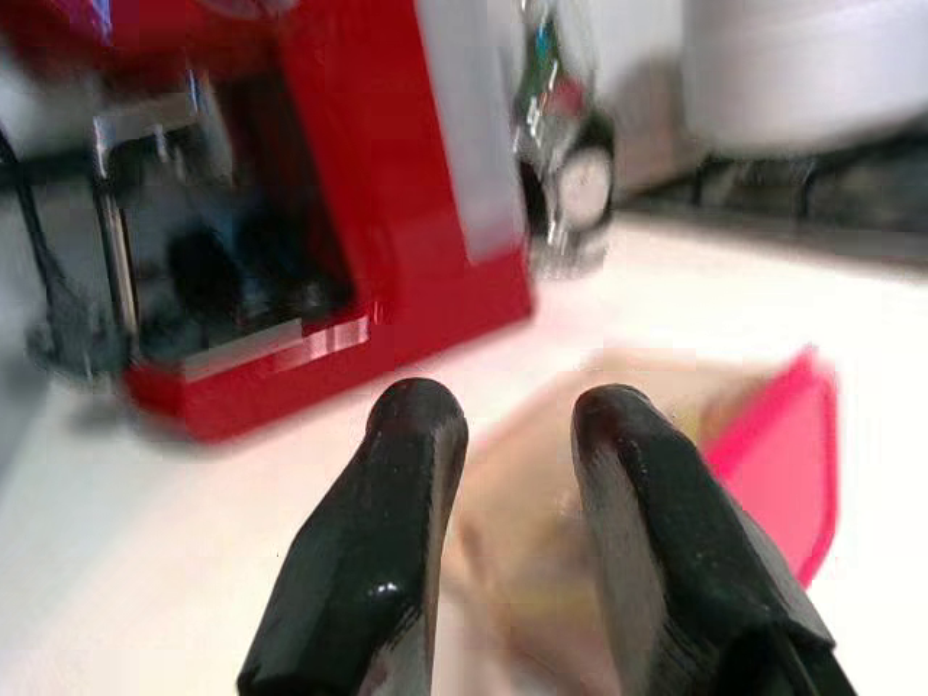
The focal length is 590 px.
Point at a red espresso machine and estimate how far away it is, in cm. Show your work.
Pixel: (324, 138)
Edge pixels: (101, 224), (503, 97)
Size in the image = sqrt((503 - 101)**2 + (224 - 97)**2) = 422 px
Real size ~ 22.2 cm
Distance from the camera = focal length * real size / size in the image = 590 * 22.2 / 422 = 31.0 cm
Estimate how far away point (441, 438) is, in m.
0.085
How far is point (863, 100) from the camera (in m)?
0.417
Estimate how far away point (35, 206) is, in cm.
31.3
